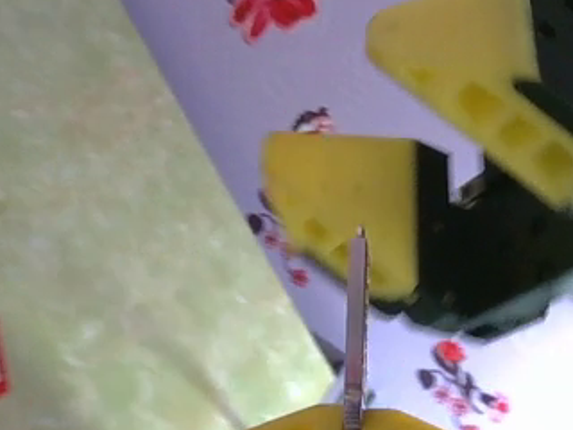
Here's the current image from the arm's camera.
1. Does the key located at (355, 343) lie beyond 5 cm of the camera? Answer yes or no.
yes
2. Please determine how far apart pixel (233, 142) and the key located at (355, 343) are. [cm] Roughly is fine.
around 67 cm
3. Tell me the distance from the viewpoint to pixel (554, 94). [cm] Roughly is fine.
around 15 cm
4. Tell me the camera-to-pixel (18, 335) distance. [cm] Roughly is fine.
around 45 cm
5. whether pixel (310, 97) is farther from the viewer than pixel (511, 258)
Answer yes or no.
yes
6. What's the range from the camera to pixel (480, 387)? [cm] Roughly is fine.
around 73 cm
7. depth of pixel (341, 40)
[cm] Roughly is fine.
around 69 cm
